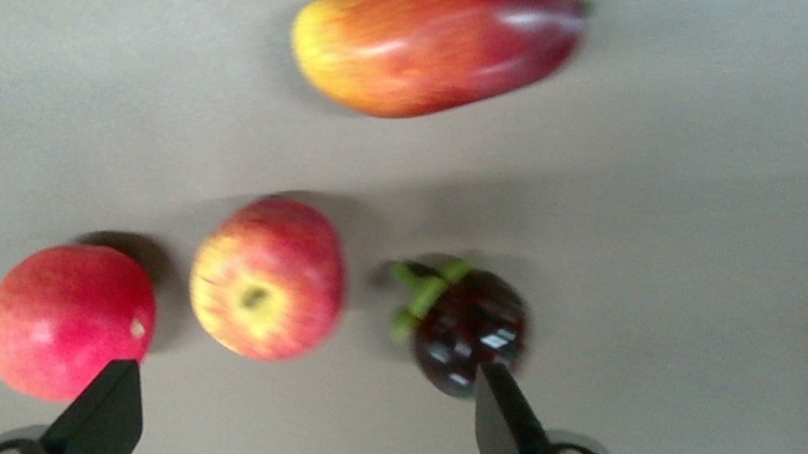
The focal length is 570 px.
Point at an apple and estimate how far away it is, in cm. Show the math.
Location: (268, 279)
Opposite edges: (215, 340), (331, 223)
Apparent size = sqrt((331 - 215)^2 + (340 - 223)^2) = 165 px
Actual size: about 7.4 cm
Depth = focal length * actual size / apparent size = 570 * 7.4 / 165 = 25.6 cm
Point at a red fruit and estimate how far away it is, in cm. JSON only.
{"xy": [69, 319], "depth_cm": 25.5}
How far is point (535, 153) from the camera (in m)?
0.286
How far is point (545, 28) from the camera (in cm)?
22.3
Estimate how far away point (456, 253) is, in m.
0.302
